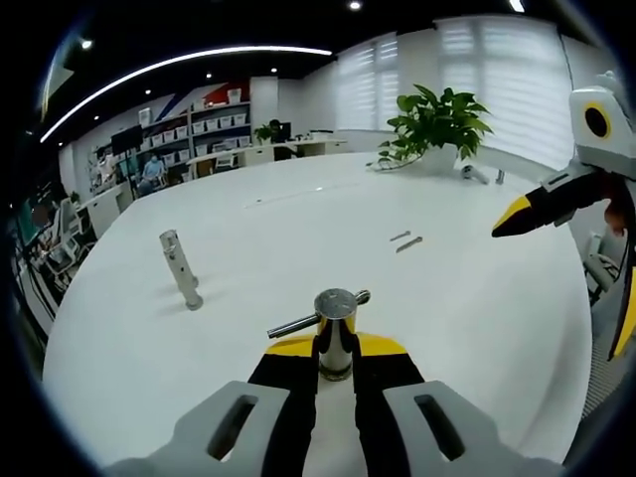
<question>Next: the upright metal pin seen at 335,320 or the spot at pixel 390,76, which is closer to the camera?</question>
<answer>The upright metal pin seen at 335,320.</answer>
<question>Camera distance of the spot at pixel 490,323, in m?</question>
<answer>Roughly 0.14 m.</answer>
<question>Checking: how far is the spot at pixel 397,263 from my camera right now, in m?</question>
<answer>Roughly 0.22 m.</answer>
